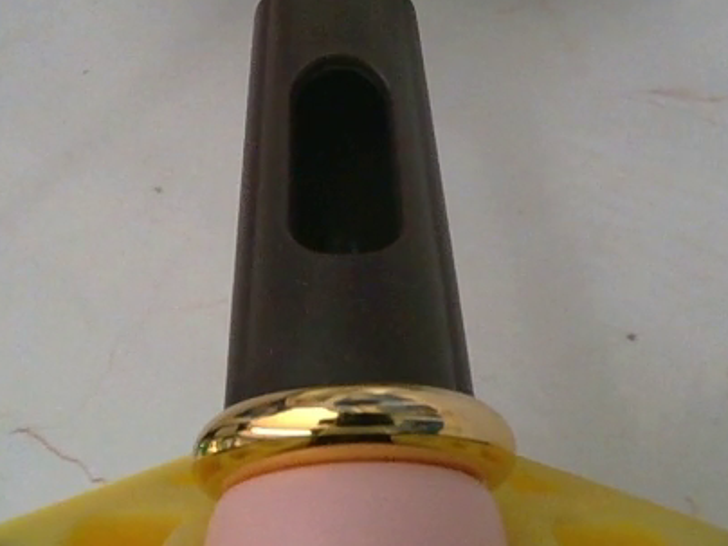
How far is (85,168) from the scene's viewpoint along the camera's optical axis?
0.719 feet

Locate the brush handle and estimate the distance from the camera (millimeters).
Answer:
(341, 152), 81 millimeters

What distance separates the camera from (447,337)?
73mm

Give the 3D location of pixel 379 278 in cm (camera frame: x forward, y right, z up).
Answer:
(7.1, 0.2, 0.0)

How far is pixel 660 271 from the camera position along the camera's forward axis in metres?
0.140

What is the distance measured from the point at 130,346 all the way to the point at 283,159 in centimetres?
13.3

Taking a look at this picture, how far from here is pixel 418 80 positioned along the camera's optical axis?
3.47 inches

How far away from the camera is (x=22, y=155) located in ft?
0.767

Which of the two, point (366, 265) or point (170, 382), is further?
point (170, 382)

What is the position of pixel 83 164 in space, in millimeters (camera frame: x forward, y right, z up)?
(220, -88, 34)

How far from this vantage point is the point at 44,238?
0.721ft

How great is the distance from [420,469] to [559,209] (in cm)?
10.1

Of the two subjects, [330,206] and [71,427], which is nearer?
[330,206]

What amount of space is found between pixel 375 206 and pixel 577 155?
89mm

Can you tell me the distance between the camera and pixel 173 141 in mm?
205

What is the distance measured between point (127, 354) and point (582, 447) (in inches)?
4.77

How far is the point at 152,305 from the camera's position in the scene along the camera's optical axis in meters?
0.195
